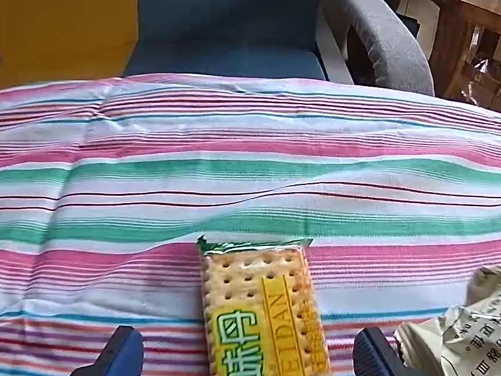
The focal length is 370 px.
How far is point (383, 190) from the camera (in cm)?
20.9
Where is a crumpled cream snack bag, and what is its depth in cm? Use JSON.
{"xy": [489, 352], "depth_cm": 9.9}
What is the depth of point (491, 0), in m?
0.50
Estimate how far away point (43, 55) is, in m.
0.70
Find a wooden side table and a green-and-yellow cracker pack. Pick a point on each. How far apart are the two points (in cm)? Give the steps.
Wooden side table: at (489, 3), depth ≈ 47.6 cm
Green-and-yellow cracker pack: at (270, 352), depth ≈ 13.8 cm
Offset in the image plane ≈ 64.5 cm
Depth offset = 47.6 − 13.8 = 33.8 cm
Total distance = √(offset in the image plane² + depth offset²) = √(64.5² + 33.8²) = 72.8 cm
